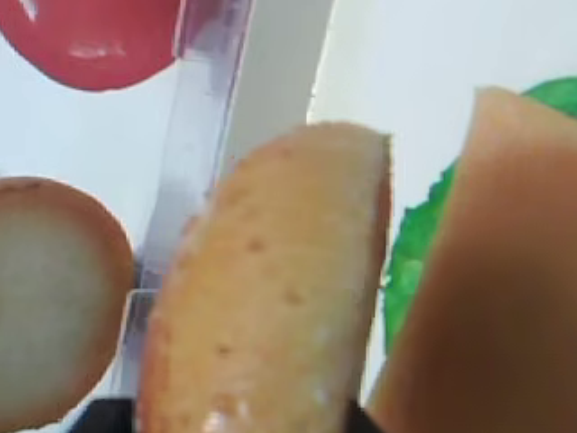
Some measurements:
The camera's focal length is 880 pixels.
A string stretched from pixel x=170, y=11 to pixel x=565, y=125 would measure 6 inches.
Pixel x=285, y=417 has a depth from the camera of 4 inches.
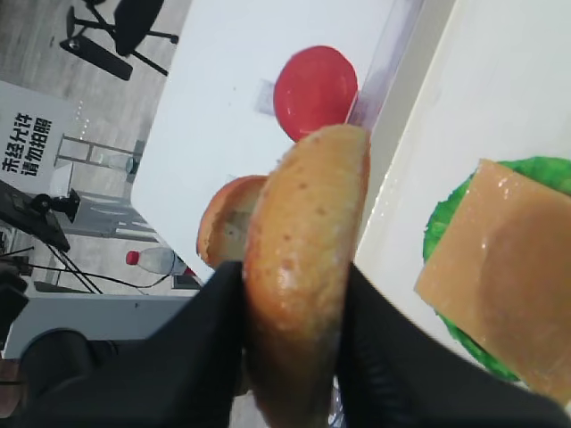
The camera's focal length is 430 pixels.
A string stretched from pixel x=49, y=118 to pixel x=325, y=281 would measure 104 inches.
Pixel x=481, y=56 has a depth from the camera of 12 inches.
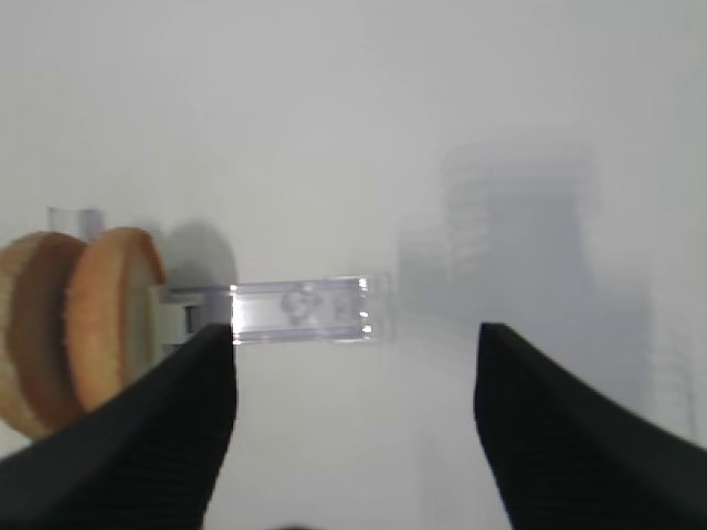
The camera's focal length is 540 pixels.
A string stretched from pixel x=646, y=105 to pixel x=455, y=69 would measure 4 inches.
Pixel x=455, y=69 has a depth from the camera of 12 inches.
